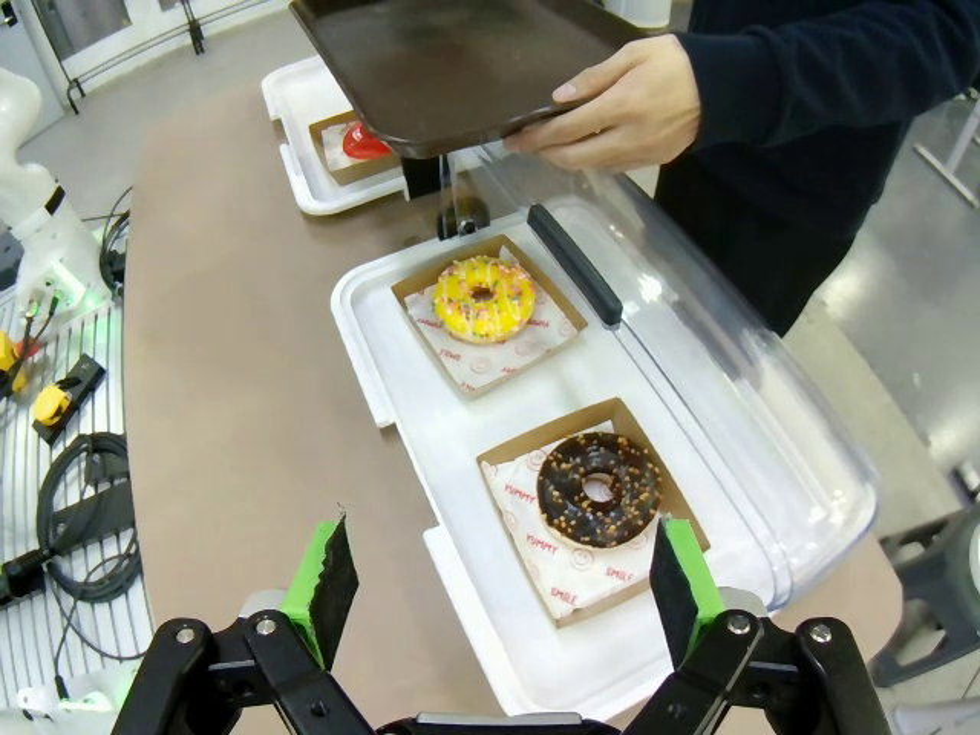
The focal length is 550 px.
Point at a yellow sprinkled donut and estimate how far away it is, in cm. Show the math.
Pixel: (484, 294)
Edge pixels: (434, 299), (535, 299)
Size in the image = 535 - 434 = 101 px
True size ≈ 9.3 cm
Depth = focal length · true size / size in the image = 550 · 9.3 / 101 = 50.6 cm
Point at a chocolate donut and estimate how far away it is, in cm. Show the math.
Pixel: (604, 524)
Edge pixels: (538, 490), (660, 490)
Size in the image = 660 - 538 = 122 px
True size ≈ 9.2 cm
Depth = focal length · true size / size in the image = 550 · 9.2 / 122 = 41.5 cm
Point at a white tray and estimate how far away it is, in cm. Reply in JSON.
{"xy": [300, 92], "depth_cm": 79.1}
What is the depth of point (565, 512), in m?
0.39
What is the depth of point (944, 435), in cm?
139.1
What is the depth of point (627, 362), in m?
0.49
